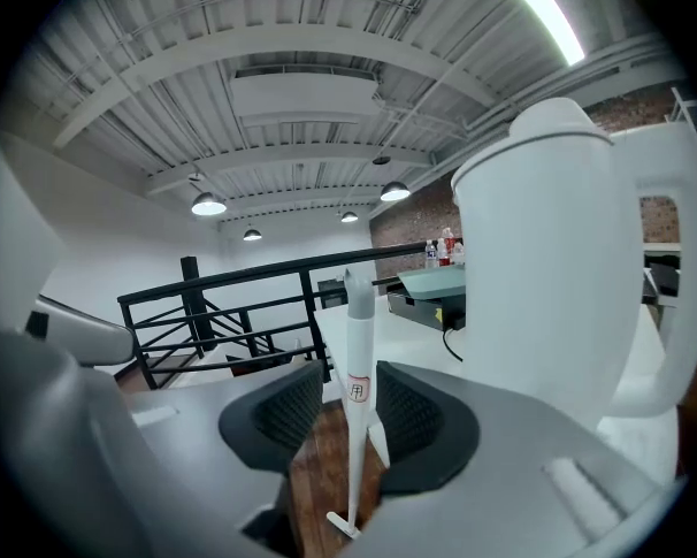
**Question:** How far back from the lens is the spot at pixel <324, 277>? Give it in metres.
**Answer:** 6.10m.

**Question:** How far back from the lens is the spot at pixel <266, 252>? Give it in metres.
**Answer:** 5.41m.

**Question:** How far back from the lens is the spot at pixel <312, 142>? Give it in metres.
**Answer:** 2.42m.

